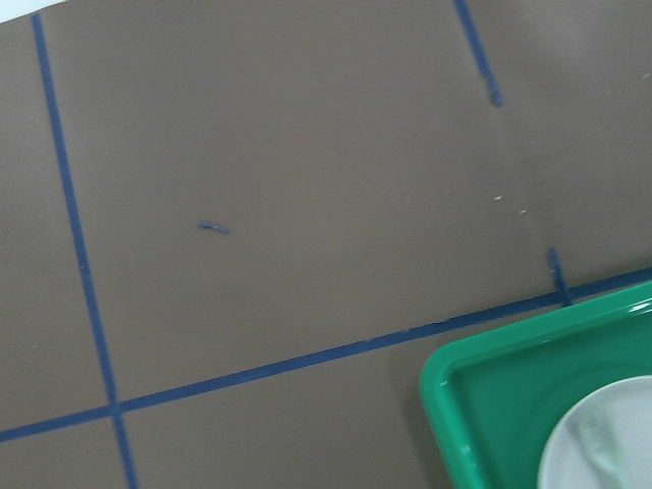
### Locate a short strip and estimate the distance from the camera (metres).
(x=478, y=52), 0.422 meters

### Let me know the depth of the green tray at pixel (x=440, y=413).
0.359 meters

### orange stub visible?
no

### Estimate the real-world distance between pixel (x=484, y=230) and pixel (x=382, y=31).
0.205 meters

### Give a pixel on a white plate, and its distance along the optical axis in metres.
(x=616, y=433), 0.363 meters

